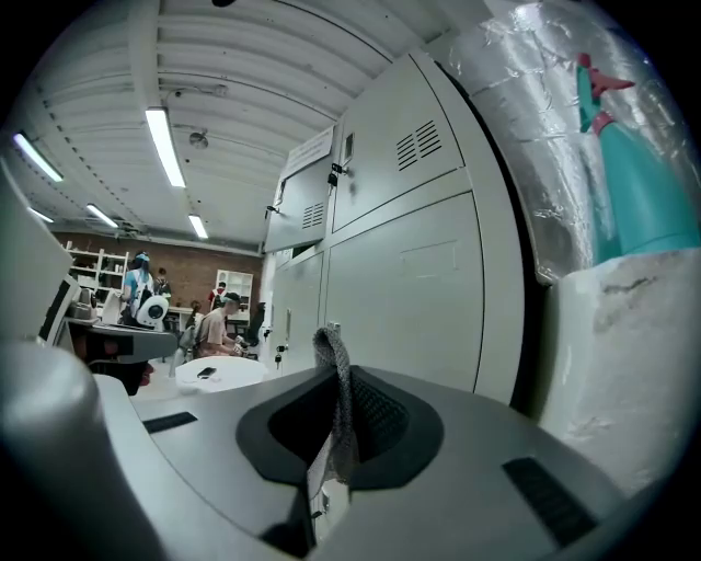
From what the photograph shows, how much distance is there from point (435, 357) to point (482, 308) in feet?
0.206

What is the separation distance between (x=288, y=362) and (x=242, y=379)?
0.707 meters

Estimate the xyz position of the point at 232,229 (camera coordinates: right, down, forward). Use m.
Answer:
(-2.894, -1.320, 3.501)

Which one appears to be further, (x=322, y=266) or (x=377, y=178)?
(x=322, y=266)

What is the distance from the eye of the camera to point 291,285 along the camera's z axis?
533 mm

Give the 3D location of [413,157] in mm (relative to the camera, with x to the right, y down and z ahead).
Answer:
(86, -169, 183)

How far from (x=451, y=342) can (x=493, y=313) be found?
0.044 meters

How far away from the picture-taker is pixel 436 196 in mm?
156

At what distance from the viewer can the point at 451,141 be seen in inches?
5.42

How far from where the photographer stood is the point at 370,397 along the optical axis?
0.076m

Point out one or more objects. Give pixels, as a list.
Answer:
- grey cloth (343, 408)

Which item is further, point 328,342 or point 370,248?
point 370,248

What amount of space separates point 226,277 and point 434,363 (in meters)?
5.111

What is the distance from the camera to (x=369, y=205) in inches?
9.80

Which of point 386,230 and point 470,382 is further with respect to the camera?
point 386,230

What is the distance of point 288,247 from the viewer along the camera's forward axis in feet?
1.455

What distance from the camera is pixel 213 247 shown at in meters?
3.633

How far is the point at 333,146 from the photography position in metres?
0.408
